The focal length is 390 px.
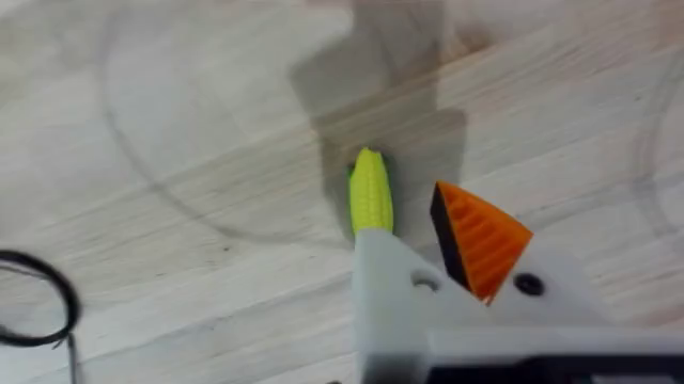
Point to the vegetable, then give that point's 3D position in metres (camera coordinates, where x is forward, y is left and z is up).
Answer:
(371, 192), at (0.291, -0.024, 0.003)

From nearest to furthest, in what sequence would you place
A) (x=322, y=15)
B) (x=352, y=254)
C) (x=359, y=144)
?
(x=322, y=15) → (x=359, y=144) → (x=352, y=254)

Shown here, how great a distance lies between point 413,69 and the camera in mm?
285

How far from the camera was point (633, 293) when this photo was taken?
1.148 feet

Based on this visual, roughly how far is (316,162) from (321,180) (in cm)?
1.5

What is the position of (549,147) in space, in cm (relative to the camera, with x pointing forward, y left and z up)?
(30.5, -16.5, 3.8)

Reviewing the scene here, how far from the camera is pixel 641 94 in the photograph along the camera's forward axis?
0.958ft

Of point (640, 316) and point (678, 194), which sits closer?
point (678, 194)

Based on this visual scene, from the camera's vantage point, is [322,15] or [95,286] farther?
[95,286]

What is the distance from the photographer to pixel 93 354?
361 millimetres

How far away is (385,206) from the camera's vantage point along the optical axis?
0.964 ft

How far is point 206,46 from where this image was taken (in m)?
0.279

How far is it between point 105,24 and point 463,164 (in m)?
0.283

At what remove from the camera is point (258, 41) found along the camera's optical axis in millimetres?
278

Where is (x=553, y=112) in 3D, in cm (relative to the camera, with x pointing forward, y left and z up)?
(29.6, -16.3, 6.4)

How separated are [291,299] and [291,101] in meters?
0.172

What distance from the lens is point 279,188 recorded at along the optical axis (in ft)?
1.031

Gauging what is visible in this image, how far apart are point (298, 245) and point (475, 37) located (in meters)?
0.210
